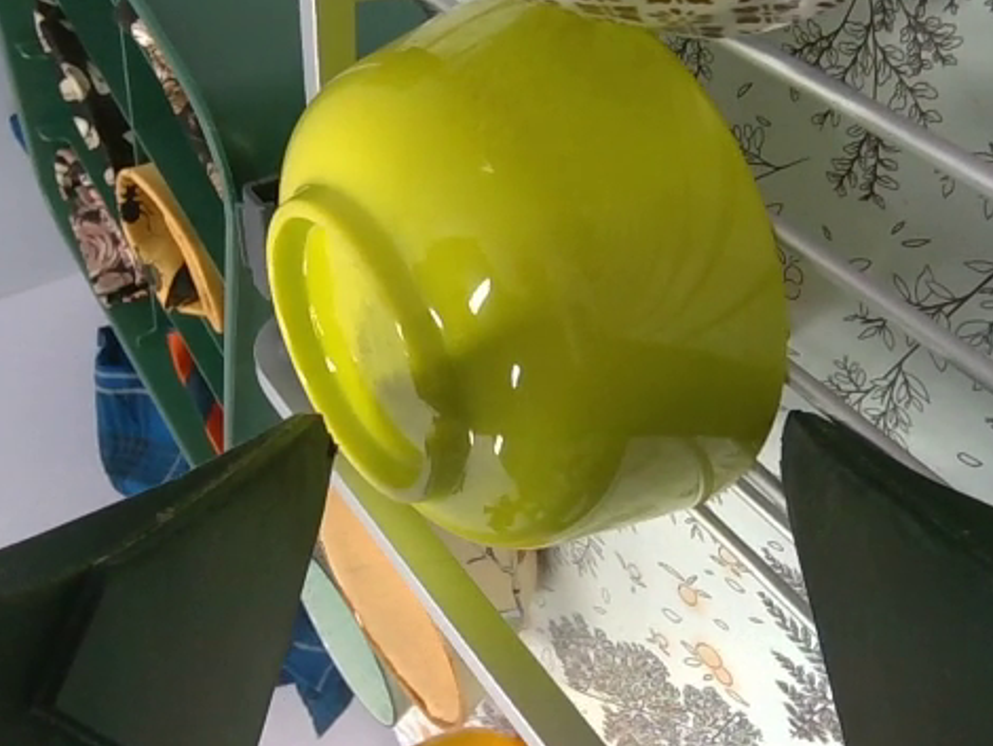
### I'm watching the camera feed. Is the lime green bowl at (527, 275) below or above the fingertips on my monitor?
above

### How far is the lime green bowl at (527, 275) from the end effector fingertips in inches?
~1.6 inches

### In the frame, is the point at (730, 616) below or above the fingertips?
below

